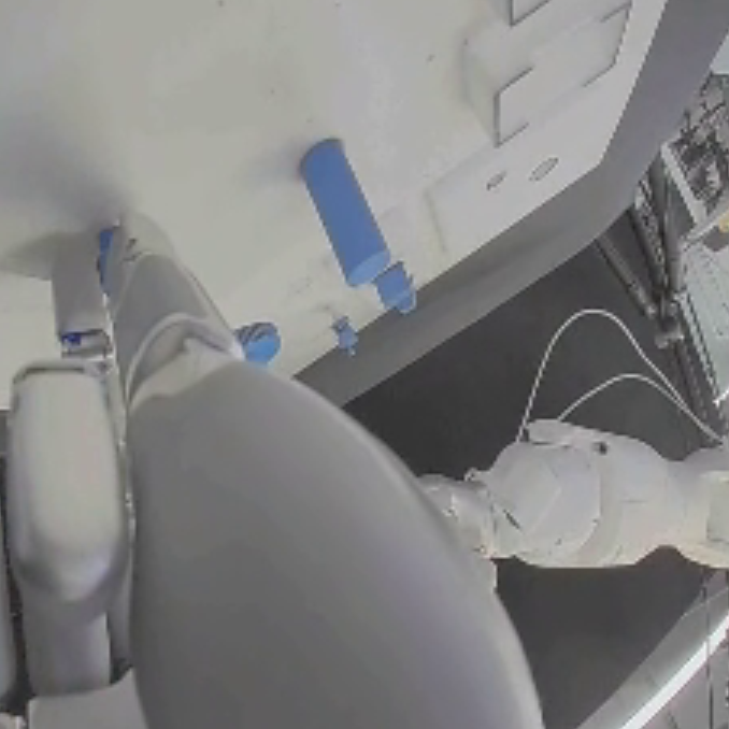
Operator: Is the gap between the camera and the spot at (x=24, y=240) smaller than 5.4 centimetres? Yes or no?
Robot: No
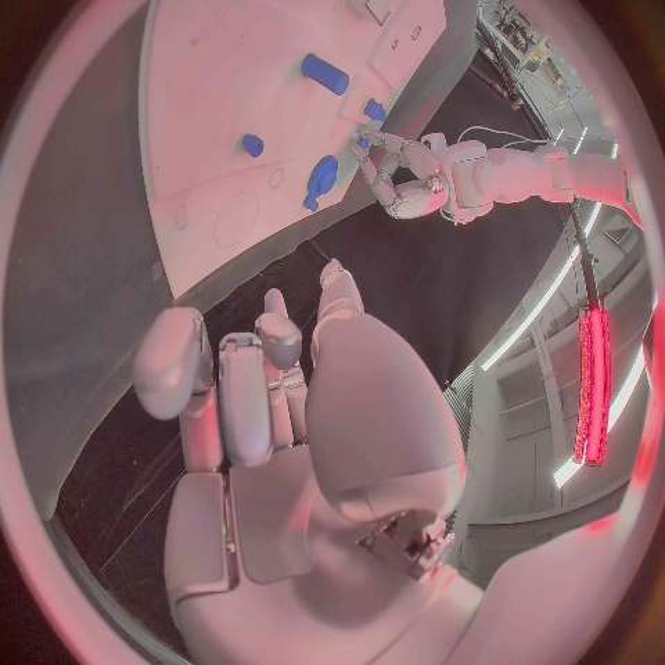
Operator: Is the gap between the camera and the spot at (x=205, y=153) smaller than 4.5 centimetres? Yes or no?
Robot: No
